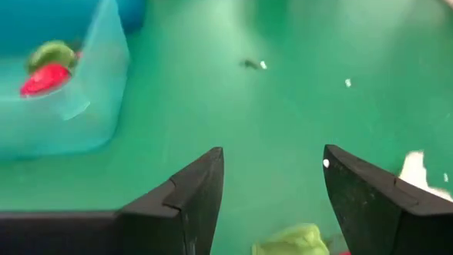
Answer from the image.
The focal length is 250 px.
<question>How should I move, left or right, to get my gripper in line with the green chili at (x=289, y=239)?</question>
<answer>Right, I think.</answer>
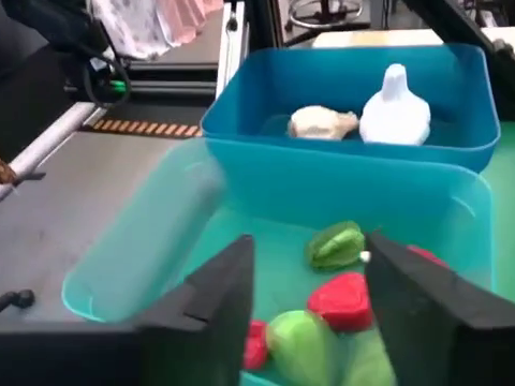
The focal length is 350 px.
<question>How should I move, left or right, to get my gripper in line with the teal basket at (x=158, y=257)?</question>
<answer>Left, I think.</answer>
